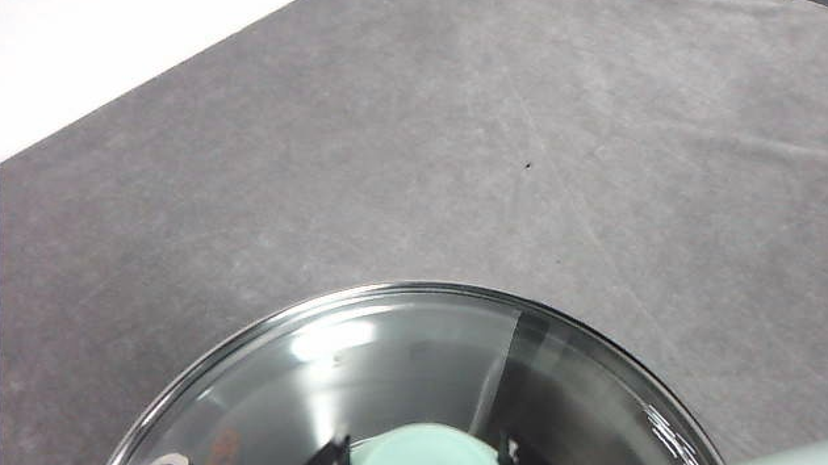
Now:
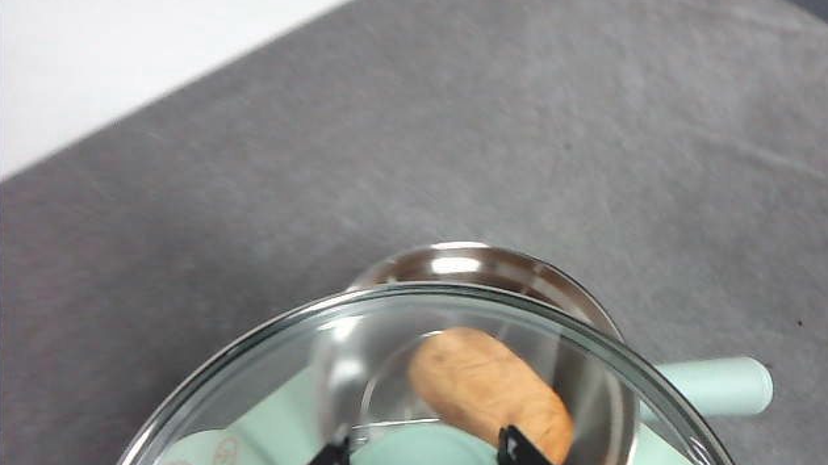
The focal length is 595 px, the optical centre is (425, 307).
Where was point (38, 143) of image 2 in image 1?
out of view
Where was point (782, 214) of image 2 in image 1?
[816, 214]
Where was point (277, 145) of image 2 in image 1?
[146, 207]
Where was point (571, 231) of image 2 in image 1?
[551, 270]
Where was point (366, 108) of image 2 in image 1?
[264, 149]
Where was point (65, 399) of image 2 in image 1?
out of view
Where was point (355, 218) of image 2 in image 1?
[255, 289]
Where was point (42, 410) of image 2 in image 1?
out of view
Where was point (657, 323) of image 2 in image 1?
[692, 380]
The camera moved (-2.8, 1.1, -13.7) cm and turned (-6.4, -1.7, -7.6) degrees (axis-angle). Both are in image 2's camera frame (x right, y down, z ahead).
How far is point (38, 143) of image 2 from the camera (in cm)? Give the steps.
In image 1: out of view, so can't triangulate
Estimated depth ≈ 48.9 cm
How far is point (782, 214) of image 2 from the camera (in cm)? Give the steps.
In image 1: (816, 214)
Lens distortion: small
With the camera's turn undone = (816, 214) rotated by (6.4, 1.7, 7.6) degrees = (864, 198)
Parallax in x = 864 - 782 = 82 px
Pixels from centre = 864 - 425 = 439 px
Depth = (focal length * move right - pixels from centre * move ahead) / parallax = (595 * (-2.8) - 439 * (-13.7)) / 82 = (-1666 - (-6014.3)) / 82 = 4348.3 / 82 = 53.0 cm
